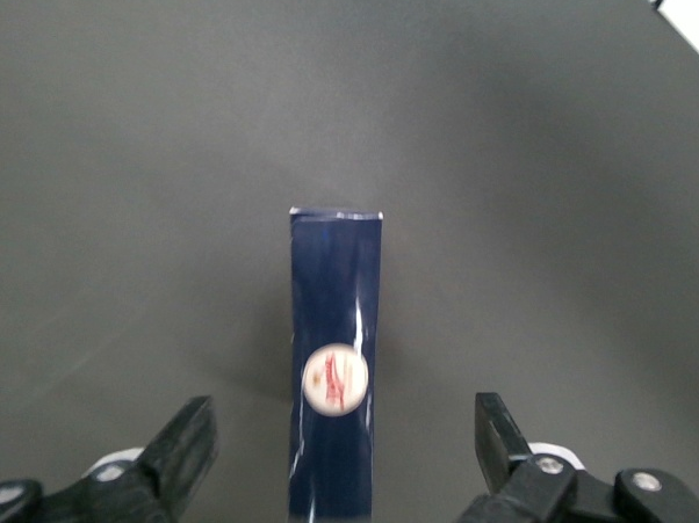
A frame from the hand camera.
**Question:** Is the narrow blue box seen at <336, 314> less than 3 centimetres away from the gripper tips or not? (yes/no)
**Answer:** No.

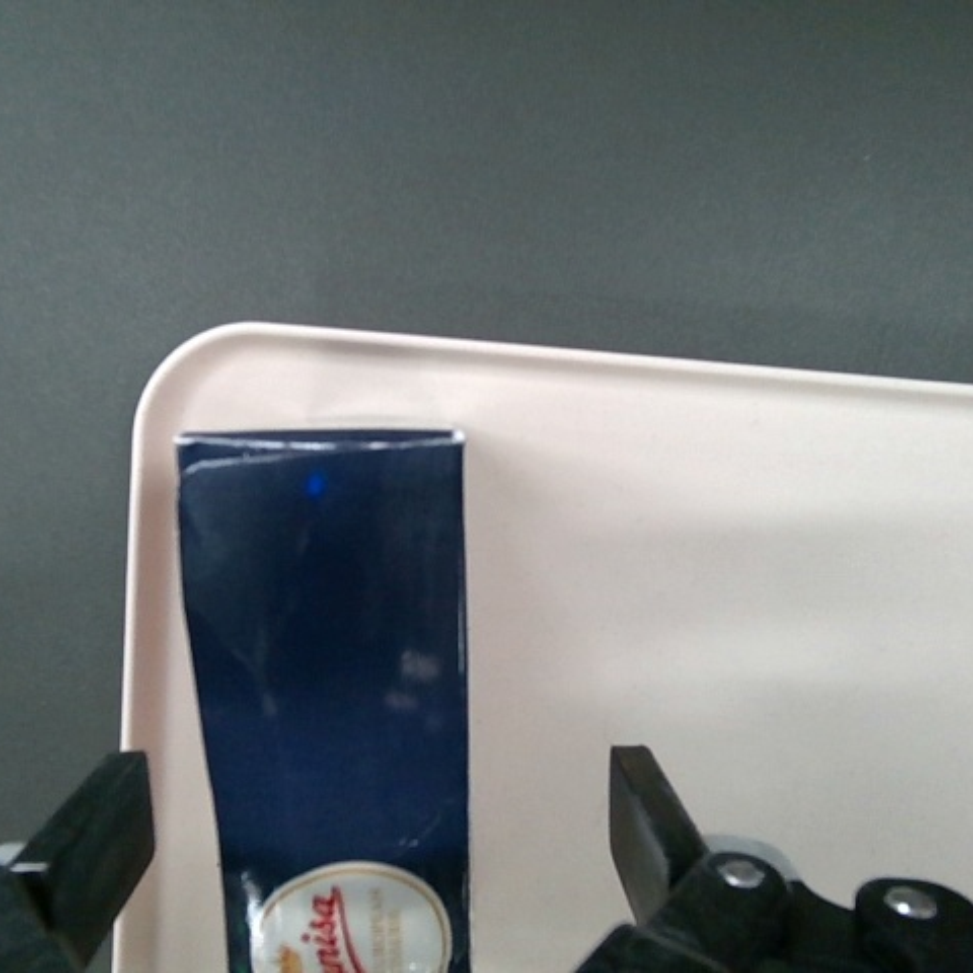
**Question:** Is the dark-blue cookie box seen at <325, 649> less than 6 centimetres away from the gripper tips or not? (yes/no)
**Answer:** Yes.

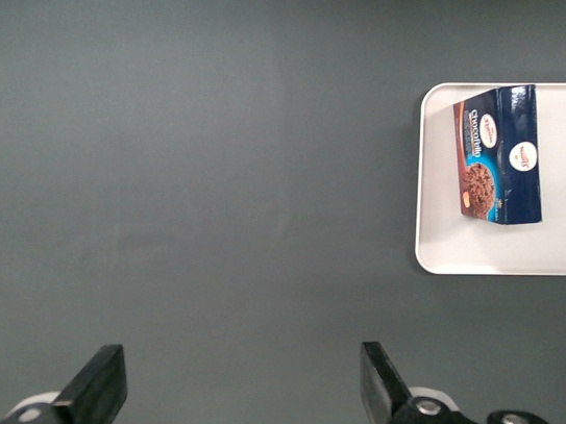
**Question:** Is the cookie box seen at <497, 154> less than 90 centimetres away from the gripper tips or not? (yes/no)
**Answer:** Yes.

